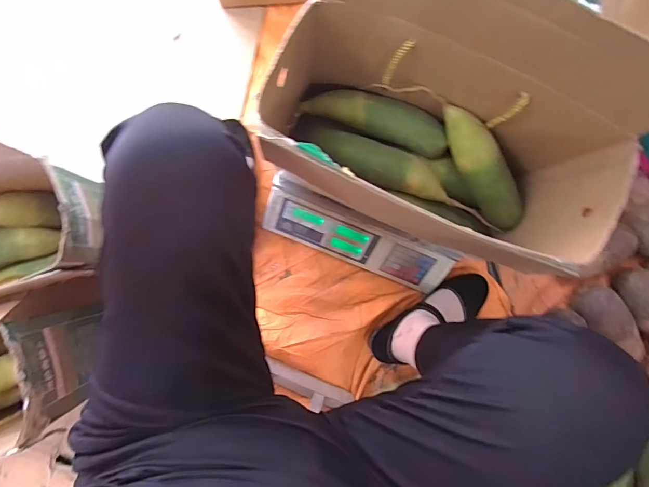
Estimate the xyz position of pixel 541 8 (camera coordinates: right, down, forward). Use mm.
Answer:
(176, -192, 318)

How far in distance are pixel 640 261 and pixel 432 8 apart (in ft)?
2.173

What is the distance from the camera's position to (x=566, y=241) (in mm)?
447

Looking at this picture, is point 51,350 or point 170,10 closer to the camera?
point 51,350

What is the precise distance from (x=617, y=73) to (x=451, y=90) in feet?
0.566

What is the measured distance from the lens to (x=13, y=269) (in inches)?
23.50

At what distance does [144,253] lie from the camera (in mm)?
307

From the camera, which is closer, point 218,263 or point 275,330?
point 218,263

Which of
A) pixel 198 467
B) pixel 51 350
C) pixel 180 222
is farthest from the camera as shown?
pixel 51 350

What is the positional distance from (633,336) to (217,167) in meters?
0.771

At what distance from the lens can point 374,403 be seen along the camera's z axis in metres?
0.442

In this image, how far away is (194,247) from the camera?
310mm

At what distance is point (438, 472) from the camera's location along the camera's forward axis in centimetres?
37.1

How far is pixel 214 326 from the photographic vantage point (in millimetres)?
343

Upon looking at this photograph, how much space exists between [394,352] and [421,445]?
0.258 meters

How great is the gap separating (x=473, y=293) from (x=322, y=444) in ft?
1.580

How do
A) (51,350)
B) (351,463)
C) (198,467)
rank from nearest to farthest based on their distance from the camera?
(198,467) < (351,463) < (51,350)

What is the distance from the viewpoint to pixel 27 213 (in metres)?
0.570

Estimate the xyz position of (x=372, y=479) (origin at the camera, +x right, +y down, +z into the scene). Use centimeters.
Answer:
(4.4, 22.6, 38.6)

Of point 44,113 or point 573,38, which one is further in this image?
point 44,113

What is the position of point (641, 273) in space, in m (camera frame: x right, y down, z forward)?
(0.575, 0.054, 0.735)

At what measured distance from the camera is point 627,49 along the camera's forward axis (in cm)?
32.1
